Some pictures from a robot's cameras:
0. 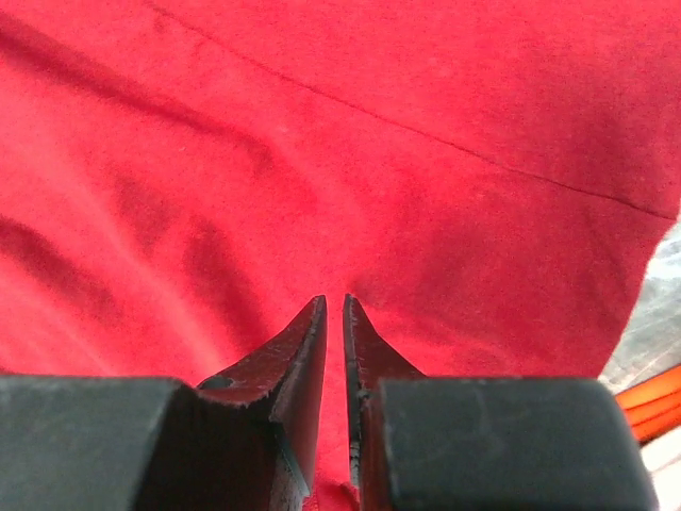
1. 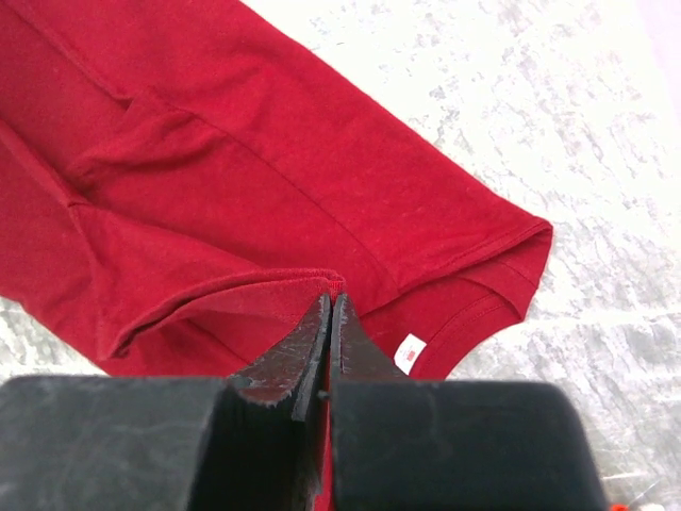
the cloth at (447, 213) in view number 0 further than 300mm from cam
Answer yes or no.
no
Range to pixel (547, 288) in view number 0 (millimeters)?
about 164mm
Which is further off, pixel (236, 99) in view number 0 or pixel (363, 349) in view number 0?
pixel (236, 99) in view number 0
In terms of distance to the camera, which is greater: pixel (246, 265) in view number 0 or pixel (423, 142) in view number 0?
pixel (246, 265) in view number 0
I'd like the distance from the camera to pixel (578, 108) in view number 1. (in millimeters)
about 291mm
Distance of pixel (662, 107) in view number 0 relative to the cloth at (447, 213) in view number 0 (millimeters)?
about 71mm
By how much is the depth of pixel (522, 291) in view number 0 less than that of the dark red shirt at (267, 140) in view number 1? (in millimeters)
124mm
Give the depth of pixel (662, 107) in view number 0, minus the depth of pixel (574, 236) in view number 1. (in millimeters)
-166mm
